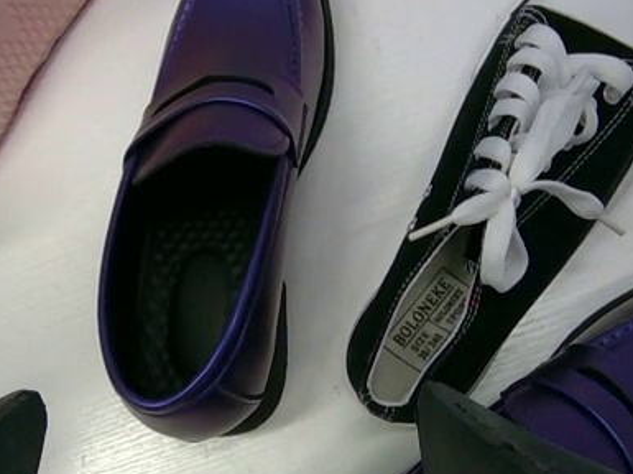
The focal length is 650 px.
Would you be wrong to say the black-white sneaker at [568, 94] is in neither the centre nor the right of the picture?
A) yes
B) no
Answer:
A
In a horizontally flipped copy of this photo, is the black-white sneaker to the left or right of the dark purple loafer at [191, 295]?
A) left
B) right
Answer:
A
